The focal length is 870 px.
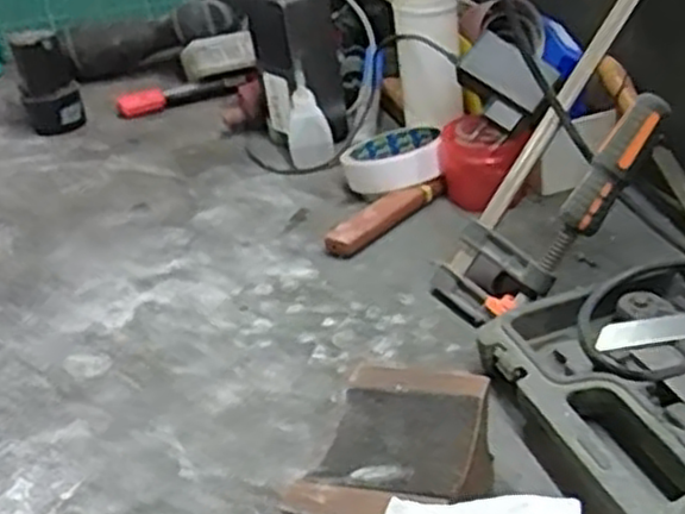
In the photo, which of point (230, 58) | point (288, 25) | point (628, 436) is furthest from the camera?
point (230, 58)

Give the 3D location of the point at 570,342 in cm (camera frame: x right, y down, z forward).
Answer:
(12.8, 4.8, 47.8)

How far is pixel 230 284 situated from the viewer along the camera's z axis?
606 mm

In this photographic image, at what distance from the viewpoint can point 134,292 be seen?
2.019ft

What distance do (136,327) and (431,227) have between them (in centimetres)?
20.7

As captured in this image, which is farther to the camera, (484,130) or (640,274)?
(484,130)

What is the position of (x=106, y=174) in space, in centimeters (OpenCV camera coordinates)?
(-19.0, -6.8, 79.3)

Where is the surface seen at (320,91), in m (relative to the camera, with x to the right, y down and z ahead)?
(-0.015, -0.137, 0.752)

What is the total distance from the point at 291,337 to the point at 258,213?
0.588ft

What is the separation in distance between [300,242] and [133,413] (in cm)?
19.0

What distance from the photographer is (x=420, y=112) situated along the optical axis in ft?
2.40

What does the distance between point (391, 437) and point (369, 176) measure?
331mm

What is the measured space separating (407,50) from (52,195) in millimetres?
301

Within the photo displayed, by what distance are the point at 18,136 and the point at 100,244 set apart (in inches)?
9.12

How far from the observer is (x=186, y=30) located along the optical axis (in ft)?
3.02

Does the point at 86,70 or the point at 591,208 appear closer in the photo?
the point at 591,208

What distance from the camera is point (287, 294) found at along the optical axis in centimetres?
58.7

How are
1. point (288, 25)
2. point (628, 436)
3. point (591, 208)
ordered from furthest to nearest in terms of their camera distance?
point (288, 25)
point (591, 208)
point (628, 436)

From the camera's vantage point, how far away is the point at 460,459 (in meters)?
0.36

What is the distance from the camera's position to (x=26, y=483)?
1.538 ft

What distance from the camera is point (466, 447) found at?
1.196 ft

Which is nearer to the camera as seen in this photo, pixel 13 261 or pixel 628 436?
pixel 628 436

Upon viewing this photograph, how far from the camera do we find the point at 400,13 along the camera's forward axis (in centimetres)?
68.8
